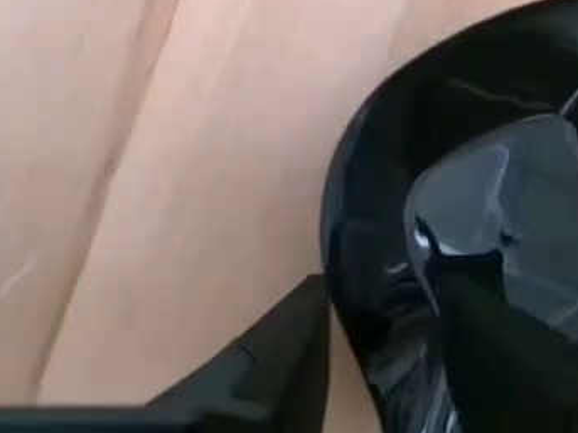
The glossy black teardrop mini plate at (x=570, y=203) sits 9.9 cm from the camera.
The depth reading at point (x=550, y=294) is 9.8 cm.
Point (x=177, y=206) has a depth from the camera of 11.9 cm.
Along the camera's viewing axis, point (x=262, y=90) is 12.0 cm out.
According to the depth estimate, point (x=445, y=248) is 9.9 cm from the camera.
